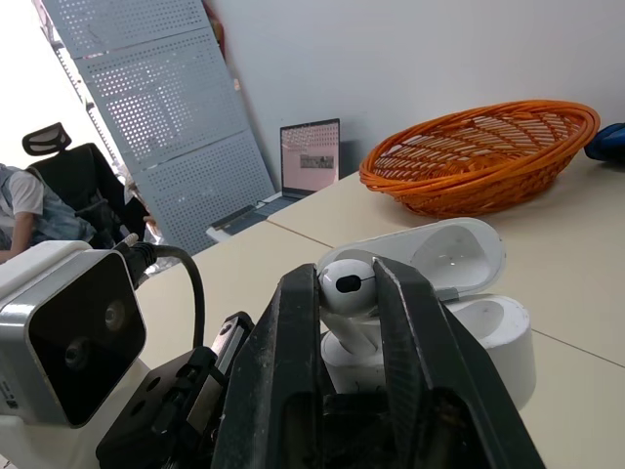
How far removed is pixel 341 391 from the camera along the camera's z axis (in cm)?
11.1

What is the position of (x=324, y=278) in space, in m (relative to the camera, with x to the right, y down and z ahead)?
(0.003, 0.012, 0.099)

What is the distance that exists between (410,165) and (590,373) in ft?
1.45

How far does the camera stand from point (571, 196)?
45.3 centimetres

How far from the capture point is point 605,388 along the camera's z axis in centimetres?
23.6

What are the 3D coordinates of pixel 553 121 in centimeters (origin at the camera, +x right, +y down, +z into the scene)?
(33.3, -15.7, 52.4)

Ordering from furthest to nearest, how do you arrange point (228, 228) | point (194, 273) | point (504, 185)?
1. point (228, 228)
2. point (504, 185)
3. point (194, 273)

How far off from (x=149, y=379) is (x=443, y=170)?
1.882ft

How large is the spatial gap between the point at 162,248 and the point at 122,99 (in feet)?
4.72

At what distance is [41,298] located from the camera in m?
0.10

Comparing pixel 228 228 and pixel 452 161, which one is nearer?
pixel 452 161

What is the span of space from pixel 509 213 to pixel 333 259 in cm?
42.3

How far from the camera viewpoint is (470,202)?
1.491 feet

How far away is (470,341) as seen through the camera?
67mm

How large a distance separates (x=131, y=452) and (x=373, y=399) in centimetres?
7.5

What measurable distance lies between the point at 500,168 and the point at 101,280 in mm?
401

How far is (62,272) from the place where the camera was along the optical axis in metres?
0.11

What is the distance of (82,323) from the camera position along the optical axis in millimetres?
110

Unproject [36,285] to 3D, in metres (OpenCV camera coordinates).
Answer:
(-0.078, 0.015, 0.105)

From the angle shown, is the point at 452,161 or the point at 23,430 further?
the point at 452,161

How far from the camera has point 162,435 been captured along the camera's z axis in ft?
0.37

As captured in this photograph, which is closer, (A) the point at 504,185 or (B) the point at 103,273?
(B) the point at 103,273

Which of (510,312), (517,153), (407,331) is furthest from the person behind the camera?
(517,153)
